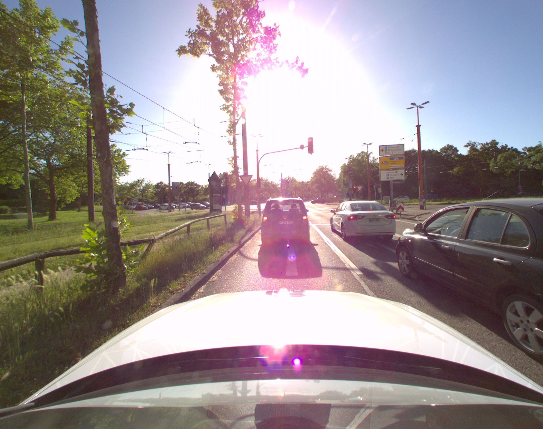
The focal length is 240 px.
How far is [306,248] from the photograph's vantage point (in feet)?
24.6

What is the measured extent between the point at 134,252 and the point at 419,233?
483 centimetres

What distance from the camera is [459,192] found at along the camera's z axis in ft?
190

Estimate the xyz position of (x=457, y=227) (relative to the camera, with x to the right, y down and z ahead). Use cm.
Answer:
(265, 19, 333)

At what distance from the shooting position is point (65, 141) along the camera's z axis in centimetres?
2172

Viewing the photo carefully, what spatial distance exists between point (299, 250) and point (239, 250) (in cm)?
185

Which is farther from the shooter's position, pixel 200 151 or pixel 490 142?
pixel 490 142

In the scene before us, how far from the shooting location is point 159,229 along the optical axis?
45.1 ft

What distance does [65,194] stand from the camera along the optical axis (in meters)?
33.9

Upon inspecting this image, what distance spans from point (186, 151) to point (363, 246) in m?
19.9

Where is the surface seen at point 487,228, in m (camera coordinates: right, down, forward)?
(2.94, 0.19, 3.17)

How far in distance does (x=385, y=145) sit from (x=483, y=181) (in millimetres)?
51611

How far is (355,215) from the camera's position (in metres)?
8.22

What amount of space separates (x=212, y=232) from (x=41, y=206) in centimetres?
4296

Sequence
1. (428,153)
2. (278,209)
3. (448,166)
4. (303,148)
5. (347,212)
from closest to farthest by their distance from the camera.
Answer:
(347,212) < (278,209) < (303,148) < (448,166) < (428,153)

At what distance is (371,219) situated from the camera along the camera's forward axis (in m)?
8.08

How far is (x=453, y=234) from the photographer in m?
3.46

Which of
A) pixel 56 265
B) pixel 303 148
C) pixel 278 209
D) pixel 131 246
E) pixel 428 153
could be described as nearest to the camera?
pixel 131 246

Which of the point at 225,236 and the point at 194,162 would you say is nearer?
the point at 225,236

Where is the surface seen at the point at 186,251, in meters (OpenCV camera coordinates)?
(-2.15, 0.91, 6.28)

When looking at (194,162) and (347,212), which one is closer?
(347,212)

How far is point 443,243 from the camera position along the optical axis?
355cm

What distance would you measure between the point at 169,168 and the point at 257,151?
22831 millimetres
